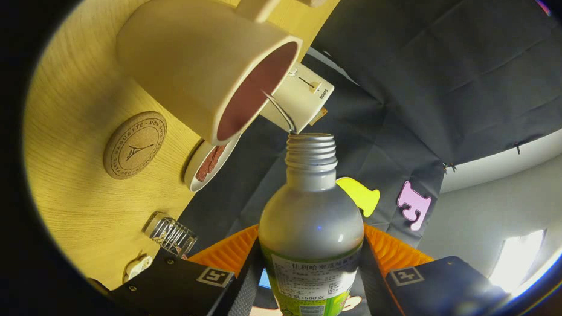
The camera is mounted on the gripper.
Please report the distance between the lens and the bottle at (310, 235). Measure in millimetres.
approx. 89 mm
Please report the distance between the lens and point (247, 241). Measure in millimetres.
approx. 114 mm
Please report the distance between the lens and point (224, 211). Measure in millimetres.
approx. 681 mm
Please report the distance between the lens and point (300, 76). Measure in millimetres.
approx. 437 mm
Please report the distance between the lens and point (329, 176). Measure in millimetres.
approx. 100 mm
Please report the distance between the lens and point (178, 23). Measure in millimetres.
approx. 69 mm
